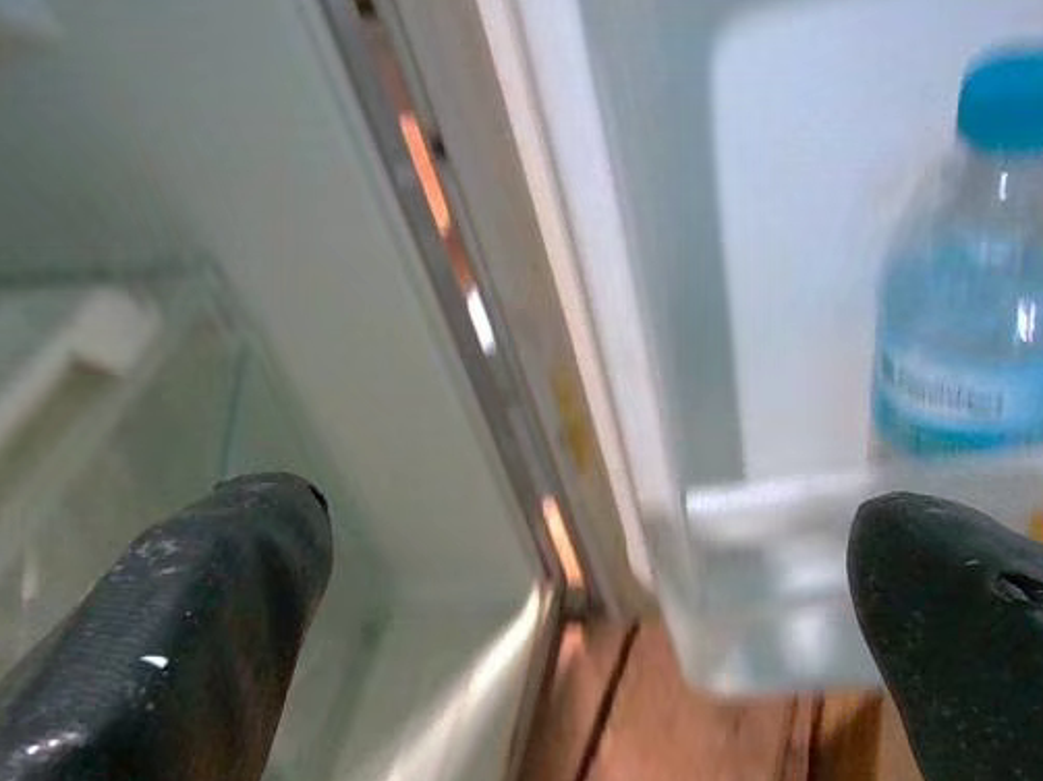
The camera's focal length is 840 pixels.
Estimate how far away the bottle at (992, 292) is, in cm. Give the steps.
Physical size ≈ 12.3 cm
Edges: (982, 449), (1009, 48)
Size in the image = √((1009 - 982)² + (449 - 48)²) = 402 px
Depth = focal length × physical size / size in the image = 840 × 12.3 / 402 = 25.7 cm
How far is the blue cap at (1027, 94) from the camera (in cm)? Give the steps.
Physical size ≈ 2.6 cm
Edges: (1027, 46), (1027, 152)
Size in the image = 152 - 46 = 106 px
Depth = focal length × physical size / size in the image = 840 × 2.6 / 106 = 20.6 cm
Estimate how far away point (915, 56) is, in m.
0.241
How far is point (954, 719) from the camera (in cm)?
8.1
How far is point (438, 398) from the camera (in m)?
0.353
